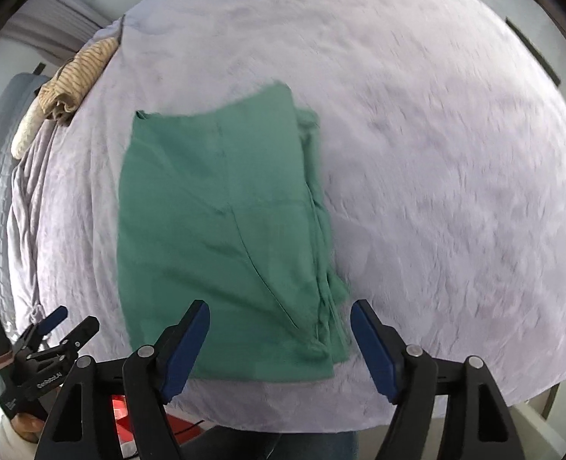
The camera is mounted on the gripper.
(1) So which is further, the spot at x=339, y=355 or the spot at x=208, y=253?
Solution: the spot at x=208, y=253
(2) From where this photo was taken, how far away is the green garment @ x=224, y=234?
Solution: 219 mm
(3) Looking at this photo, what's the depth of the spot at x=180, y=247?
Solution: 229 mm
